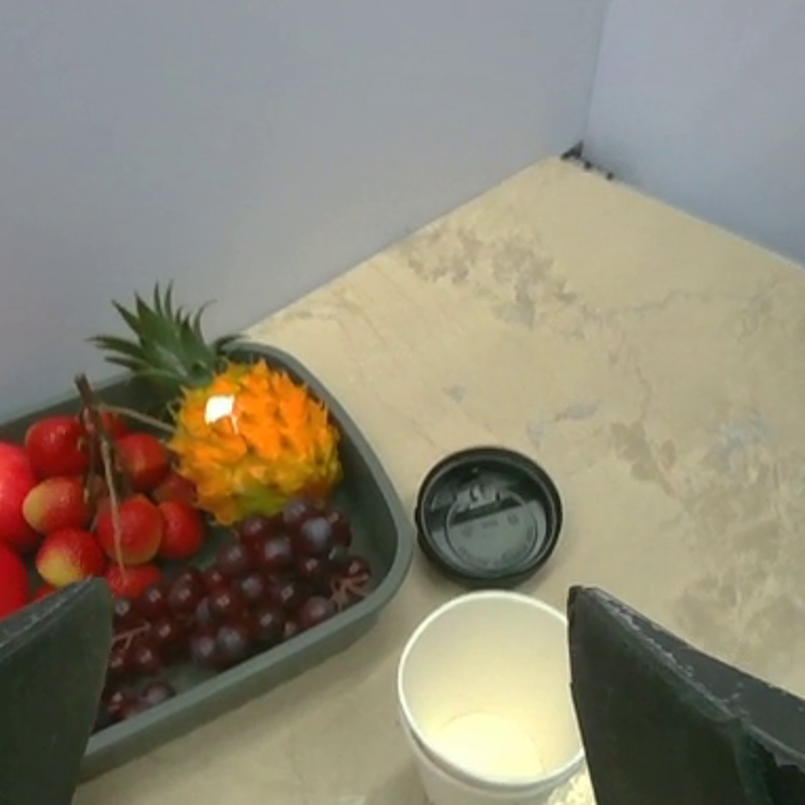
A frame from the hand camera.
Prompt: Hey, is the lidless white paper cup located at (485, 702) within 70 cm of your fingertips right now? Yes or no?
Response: Yes.

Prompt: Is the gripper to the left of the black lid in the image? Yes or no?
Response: Yes.

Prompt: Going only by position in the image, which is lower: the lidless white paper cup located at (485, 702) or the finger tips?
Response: The lidless white paper cup located at (485, 702).

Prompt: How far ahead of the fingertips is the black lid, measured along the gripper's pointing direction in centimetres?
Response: 26.0 cm.

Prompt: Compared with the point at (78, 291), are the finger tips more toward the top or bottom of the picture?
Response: Bottom.

